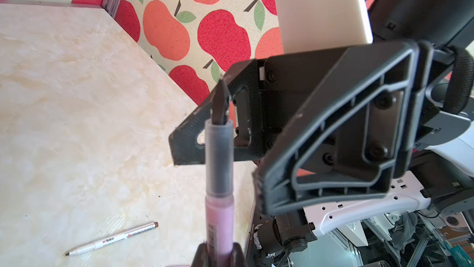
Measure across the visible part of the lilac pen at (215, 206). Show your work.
Physical span ≈ 1.1 cm
Opposite edges: (205, 206), (234, 206)
Apparent span = 234 − 205 = 29 px
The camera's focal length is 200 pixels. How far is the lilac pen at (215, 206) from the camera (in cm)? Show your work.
Distance = focal length × physical span ÷ apparent span = 200 × 1.1 ÷ 29 = 7.6 cm
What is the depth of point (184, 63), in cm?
69.1
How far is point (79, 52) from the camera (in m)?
0.466
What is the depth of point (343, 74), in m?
0.078
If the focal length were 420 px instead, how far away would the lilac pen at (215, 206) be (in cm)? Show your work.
Distance = focal length × physical span ÷ apparent span = 420 × 1.1 ÷ 29 = 15.9 cm
